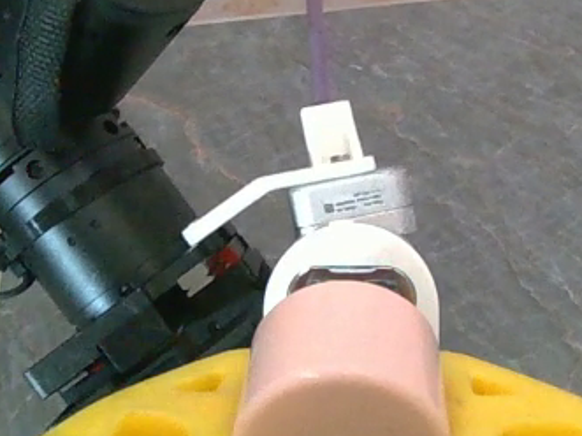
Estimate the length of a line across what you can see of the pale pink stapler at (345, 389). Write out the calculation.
Real size: about 2.0 cm
Edge pixels: (245, 389), (442, 389)
Size in pixels = 442 - 245 = 197 px
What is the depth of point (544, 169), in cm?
48.2
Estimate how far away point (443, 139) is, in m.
0.504
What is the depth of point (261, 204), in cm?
43.8
